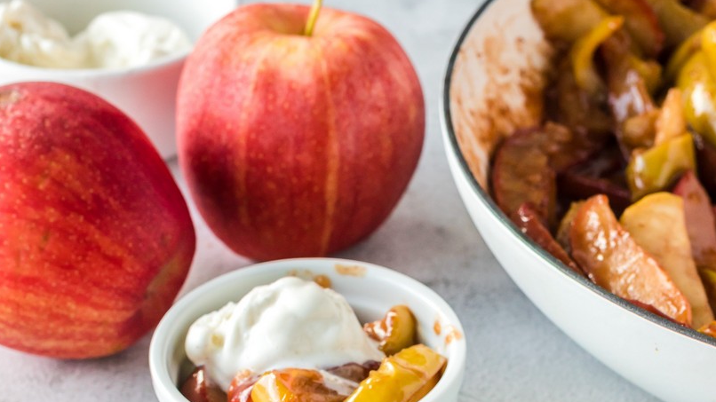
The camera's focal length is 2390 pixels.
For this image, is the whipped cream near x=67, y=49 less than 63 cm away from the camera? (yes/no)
No
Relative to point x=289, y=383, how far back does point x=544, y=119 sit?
20.4 cm
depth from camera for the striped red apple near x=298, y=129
76.6 cm
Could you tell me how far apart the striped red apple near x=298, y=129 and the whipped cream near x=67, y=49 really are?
14.2 cm
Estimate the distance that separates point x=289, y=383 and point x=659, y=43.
27.9 cm
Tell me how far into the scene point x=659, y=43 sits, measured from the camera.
89.6 cm
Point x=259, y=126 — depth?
76.5 cm
